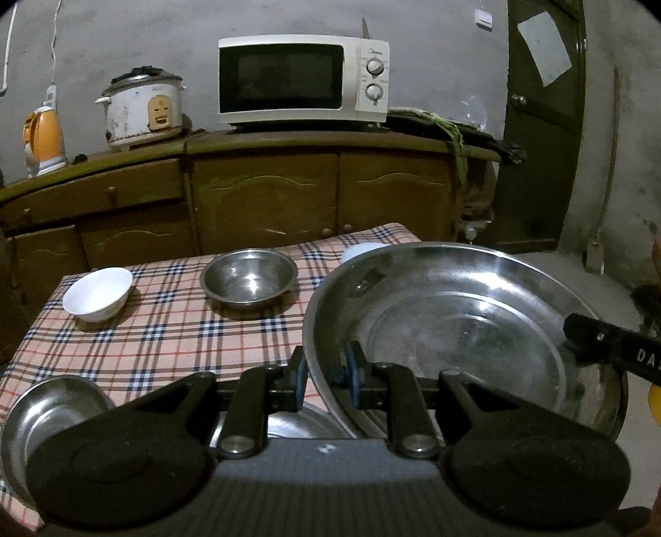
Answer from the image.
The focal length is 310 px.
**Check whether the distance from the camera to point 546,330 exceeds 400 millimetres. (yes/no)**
No

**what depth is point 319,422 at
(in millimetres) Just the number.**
312

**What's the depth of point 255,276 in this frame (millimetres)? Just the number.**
561

